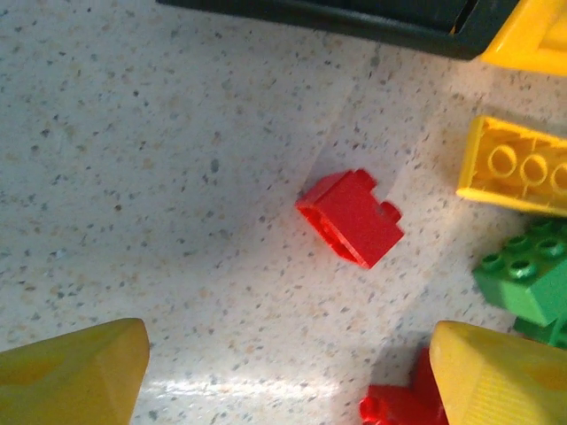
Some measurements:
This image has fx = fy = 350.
Looking at this photo, what's the depth of the black bin at (354, 22)?
[a] 12.0 centimetres [b] 7.9 centimetres [c] 5.2 centimetres [d] 3.4 centimetres
a
how far between the black bin at (354, 22) and the spot at (81, 18)
[a] 34.6 centimetres [b] 5.7 centimetres [c] 10.4 centimetres [d] 18.9 centimetres
c
What is the direct line distance between the spot at (345, 222) and the spot at (151, 151)?
[a] 21.7 centimetres [b] 13.2 centimetres [c] 8.1 centimetres [d] 35.6 centimetres
c
Please report the distance between the lens and the lone red brick at (350, 217).
[a] 17.4 centimetres [b] 24.9 centimetres [c] 8.5 centimetres [d] 12.2 centimetres
d
Camera distance of the spot at (470, 292)?
[a] 9.7 centimetres [b] 28.4 centimetres [c] 48.7 centimetres [d] 16.6 centimetres
d
What's the z-distance of the spot at (151, 151) from the camera?
[a] 13.7 centimetres [b] 21.7 centimetres
a
The lone red brick at (350, 217) is how far from the spot at (148, 312)?
[a] 8.9 centimetres [b] 0.9 centimetres [c] 1.9 centimetres [d] 4.2 centimetres
a
